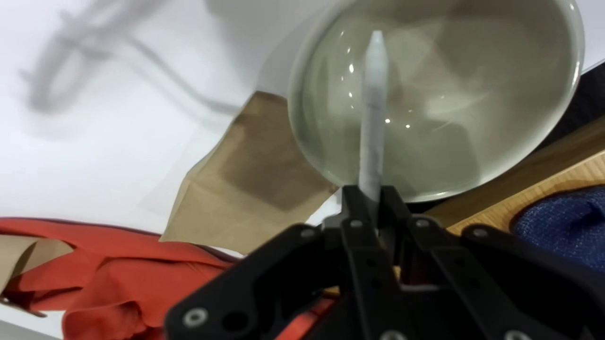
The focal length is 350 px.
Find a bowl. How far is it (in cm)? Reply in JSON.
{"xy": [486, 55], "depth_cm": 19.6}
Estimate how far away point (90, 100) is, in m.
0.235
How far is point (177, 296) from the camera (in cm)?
33.9
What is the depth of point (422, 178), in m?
0.220
